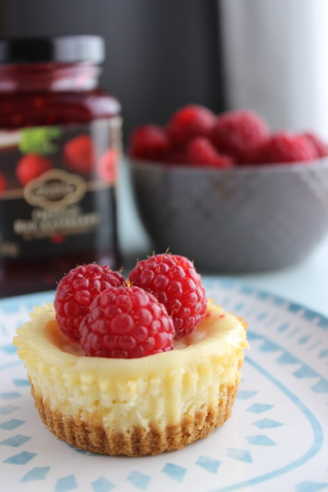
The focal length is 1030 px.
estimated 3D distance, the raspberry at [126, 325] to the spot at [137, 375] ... 1.3 cm
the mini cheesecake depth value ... 26.6 cm
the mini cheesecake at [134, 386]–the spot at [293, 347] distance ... 7.6 cm
